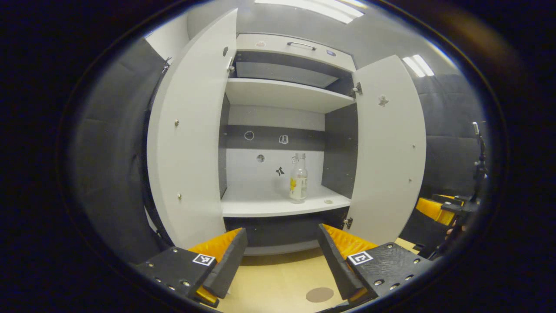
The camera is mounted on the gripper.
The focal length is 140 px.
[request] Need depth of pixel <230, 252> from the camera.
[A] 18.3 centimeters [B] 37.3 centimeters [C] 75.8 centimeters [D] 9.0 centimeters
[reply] D
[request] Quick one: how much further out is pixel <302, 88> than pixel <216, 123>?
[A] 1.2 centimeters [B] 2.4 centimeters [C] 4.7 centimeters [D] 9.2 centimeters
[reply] D
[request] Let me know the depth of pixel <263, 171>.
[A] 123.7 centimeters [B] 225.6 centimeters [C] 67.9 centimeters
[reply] C
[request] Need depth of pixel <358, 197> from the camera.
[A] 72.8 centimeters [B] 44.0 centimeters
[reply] B
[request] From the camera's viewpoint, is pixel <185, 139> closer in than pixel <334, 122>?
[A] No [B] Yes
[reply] B
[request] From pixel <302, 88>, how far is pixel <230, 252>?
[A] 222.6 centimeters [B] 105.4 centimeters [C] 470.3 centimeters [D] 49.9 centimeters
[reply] D
